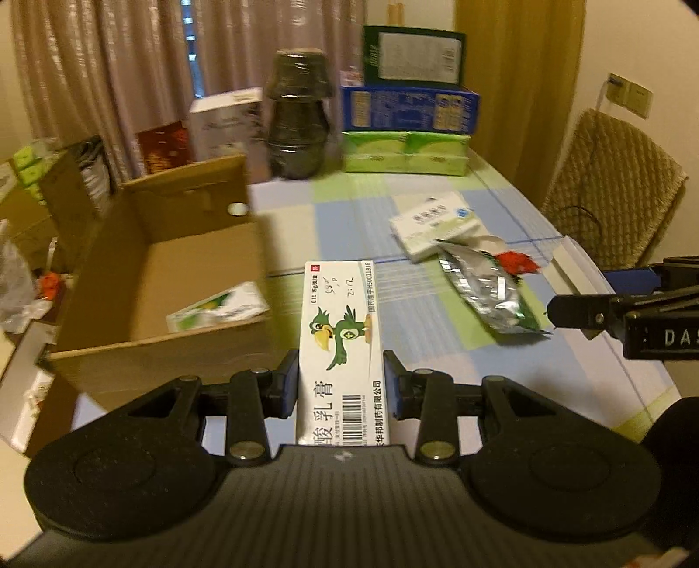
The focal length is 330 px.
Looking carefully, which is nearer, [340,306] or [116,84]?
[340,306]

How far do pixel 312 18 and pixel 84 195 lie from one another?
1.260m

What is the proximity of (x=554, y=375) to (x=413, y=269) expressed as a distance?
9.65 inches

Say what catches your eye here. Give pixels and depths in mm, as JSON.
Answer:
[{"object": "checked desk", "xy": [349, 219], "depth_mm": 548}, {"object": "crinkled foil pouch", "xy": [489, 284], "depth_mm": 383}, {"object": "white medicine box", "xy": [437, 223], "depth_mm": 467}, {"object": "open cardboard box", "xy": [144, 284], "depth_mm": 438}, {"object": "ointment carton", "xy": [340, 345], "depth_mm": 143}]

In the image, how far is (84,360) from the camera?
8.02 inches

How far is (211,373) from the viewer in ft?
0.839

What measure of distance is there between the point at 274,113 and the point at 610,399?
715mm

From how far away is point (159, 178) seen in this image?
433mm

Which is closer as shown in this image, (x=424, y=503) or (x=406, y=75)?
(x=424, y=503)

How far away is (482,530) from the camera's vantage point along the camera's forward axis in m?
0.037

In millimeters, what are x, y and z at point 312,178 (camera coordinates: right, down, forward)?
(-65, -208, 657)

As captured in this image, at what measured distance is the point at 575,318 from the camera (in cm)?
13.7

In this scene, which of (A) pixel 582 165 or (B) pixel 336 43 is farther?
(B) pixel 336 43

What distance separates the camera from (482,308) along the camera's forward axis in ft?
1.227

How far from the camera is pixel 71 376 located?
21.1 cm

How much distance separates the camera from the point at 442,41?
0.470 m

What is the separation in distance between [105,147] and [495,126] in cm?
168.5

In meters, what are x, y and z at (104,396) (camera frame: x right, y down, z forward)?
(-0.235, 0.116, 0.241)
